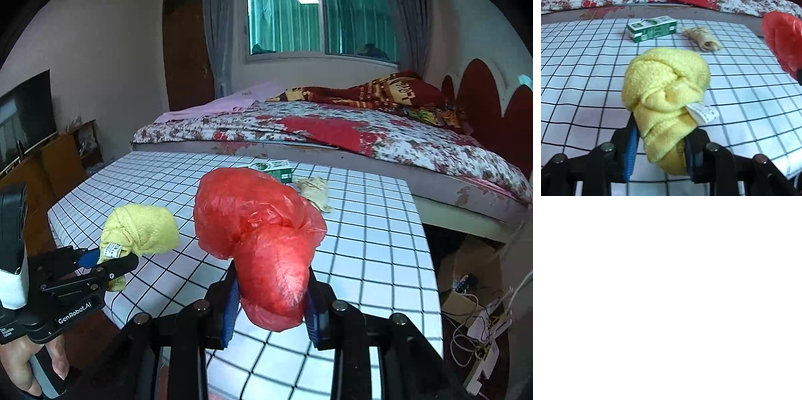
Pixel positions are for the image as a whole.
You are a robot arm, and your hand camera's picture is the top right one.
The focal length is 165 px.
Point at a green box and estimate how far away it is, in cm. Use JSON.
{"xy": [653, 28], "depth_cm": 41.8}
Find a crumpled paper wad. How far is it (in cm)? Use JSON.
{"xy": [701, 38], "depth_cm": 37.7}
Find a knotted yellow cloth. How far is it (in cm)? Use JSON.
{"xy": [664, 85], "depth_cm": 9.6}
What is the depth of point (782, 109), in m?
0.241
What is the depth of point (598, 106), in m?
0.250
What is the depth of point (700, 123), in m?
0.086
